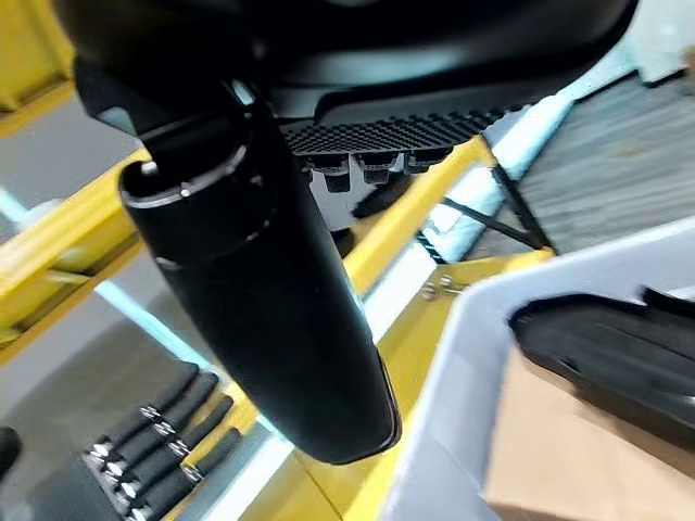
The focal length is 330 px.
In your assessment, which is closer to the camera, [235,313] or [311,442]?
[235,313]

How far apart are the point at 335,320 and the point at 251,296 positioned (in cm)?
1.9

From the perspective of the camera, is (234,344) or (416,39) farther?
(234,344)

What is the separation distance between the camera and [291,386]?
0.077m

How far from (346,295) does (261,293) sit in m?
0.021

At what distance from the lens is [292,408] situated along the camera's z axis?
81 millimetres

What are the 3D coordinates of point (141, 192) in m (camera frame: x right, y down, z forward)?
(-0.035, -0.014, 0.056)

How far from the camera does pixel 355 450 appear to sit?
0.094 metres

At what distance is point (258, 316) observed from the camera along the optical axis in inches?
2.58

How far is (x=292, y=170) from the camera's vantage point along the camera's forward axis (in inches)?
2.45

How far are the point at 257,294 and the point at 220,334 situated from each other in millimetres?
13

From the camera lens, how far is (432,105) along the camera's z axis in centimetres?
6.0

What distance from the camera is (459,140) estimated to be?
0.251 ft

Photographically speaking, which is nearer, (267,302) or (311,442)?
(267,302)

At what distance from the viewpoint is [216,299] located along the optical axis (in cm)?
6.3

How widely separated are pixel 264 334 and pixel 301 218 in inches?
0.99

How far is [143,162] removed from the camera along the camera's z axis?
60mm

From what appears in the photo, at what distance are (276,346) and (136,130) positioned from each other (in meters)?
0.047

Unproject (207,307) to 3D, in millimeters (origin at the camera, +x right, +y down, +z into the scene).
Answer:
(-27, 7, 64)

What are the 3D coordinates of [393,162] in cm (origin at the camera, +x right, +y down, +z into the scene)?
(1.8, -4.1, 12.3)

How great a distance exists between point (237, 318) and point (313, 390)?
0.089ft
